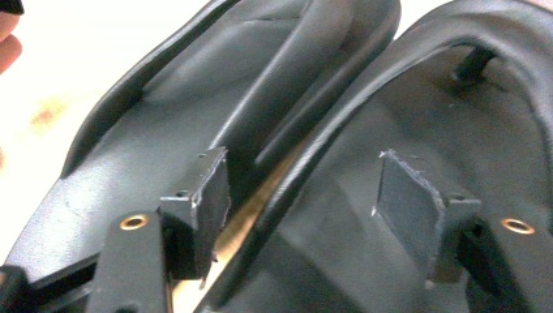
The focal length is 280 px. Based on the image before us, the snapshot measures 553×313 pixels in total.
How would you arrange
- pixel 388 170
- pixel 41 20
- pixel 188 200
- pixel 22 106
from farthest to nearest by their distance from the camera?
pixel 41 20
pixel 22 106
pixel 388 170
pixel 188 200

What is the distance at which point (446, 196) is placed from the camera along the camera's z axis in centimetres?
6.7

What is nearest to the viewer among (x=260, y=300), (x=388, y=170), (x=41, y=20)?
(x=388, y=170)

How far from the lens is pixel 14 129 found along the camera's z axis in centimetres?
21.3

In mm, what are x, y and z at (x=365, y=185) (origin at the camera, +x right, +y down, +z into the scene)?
(44, 15, 139)

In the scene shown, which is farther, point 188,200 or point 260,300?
point 260,300

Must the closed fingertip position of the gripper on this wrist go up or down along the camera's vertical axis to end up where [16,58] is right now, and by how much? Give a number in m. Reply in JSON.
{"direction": "up", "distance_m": 0.067}

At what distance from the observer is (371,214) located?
5.06 inches

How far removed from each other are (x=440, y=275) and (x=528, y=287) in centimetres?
2.3

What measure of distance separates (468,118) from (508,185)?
0.157 ft

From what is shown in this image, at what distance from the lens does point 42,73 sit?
0.798 feet

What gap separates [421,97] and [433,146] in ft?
0.123

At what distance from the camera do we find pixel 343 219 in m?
0.128

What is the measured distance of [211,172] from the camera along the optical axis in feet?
0.267

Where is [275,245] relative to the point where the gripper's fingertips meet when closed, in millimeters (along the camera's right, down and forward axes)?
(-9, 34, 15)

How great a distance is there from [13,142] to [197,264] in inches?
8.70

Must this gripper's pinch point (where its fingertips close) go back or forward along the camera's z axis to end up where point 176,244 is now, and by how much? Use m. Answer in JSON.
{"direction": "back", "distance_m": 0.041}

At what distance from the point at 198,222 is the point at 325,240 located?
0.221 feet

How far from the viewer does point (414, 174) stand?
0.258ft

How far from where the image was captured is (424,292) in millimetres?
113

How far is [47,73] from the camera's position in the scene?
24.3 centimetres

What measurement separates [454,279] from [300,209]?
75 millimetres

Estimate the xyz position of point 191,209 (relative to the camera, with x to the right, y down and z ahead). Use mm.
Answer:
(-21, 13, 69)

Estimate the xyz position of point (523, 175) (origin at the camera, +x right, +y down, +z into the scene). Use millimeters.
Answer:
(120, 9, 137)

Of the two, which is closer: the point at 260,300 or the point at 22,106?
the point at 260,300

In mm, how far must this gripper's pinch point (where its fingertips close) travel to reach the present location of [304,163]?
5

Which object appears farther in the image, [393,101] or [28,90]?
[28,90]
